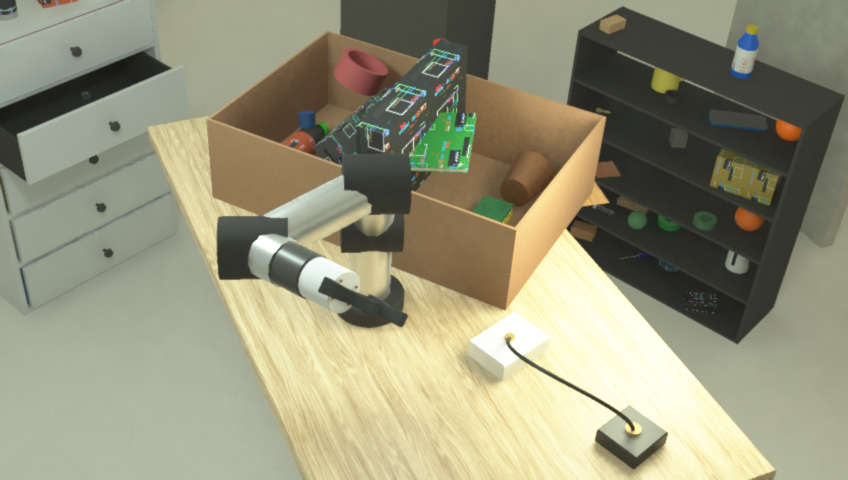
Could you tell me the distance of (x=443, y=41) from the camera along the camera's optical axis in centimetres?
201.6

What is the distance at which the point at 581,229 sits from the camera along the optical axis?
348.5cm

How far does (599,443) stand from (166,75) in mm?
1768

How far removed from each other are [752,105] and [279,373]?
1.621m

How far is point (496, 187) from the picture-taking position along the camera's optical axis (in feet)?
6.888

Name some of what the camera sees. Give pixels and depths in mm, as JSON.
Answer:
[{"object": "cup", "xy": [526, 178], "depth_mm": 2006}]

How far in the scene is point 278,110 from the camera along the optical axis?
2.130 metres

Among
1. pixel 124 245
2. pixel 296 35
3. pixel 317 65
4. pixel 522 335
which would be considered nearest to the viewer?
pixel 522 335

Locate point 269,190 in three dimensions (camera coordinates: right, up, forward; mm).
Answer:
(-275, 88, 1945)

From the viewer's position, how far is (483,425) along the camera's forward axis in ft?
5.324

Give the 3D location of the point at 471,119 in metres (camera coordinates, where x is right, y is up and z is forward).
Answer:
(0.085, 0.217, 1.967)

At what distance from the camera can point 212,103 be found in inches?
159.04

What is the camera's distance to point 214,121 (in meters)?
1.920

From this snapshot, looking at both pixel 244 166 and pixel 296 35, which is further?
pixel 296 35

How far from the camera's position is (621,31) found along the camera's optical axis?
3.059 meters

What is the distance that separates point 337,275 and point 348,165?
0.696ft

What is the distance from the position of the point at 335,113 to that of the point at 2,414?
4.129 feet
